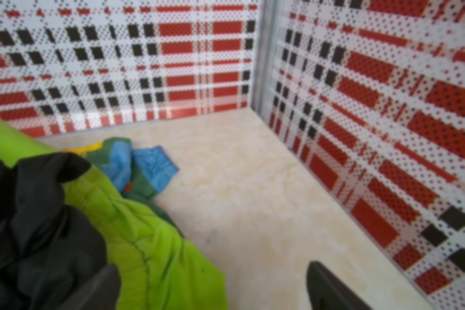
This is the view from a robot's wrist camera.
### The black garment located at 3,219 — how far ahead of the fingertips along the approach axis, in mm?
Close to 40 mm.

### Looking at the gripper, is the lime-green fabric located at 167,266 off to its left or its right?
Left, as far as I can tell.

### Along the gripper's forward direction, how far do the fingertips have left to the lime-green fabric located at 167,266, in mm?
Approximately 63 mm.

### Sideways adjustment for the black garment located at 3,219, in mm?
Probably 135 mm to the left.

